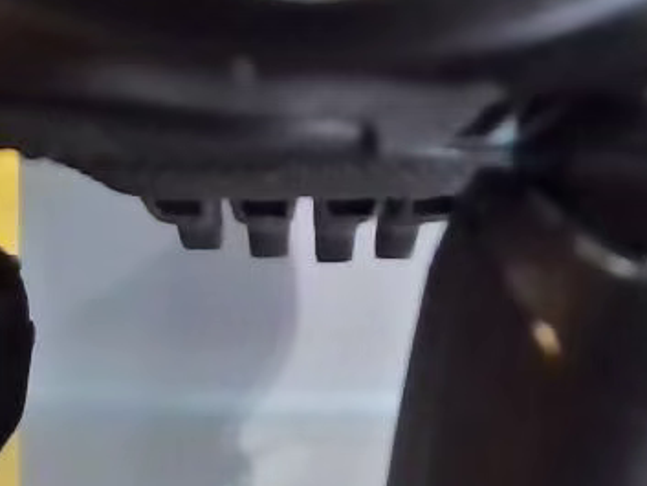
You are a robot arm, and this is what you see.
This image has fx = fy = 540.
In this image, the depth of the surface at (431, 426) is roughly 2.5 inches.
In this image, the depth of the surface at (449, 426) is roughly 2.4 inches.
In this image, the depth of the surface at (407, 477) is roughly 2.7 inches.
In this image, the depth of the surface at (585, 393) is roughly 1.9 inches.
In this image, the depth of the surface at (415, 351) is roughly 2.8 inches.
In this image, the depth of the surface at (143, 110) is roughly 2.2 inches.
